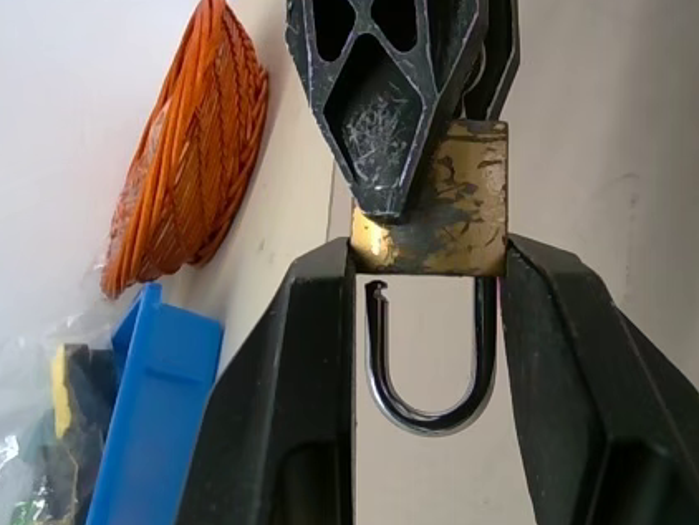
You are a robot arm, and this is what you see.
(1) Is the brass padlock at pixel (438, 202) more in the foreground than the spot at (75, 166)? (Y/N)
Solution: Y.
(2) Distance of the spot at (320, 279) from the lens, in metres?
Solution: 0.079 m.
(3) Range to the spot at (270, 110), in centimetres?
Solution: 48.1 cm.
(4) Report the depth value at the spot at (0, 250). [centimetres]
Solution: 58.9 cm.
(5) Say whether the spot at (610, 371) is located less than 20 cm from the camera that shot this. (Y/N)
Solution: Y.
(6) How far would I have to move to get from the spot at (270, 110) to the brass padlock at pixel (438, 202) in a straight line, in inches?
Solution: 16.2 in.
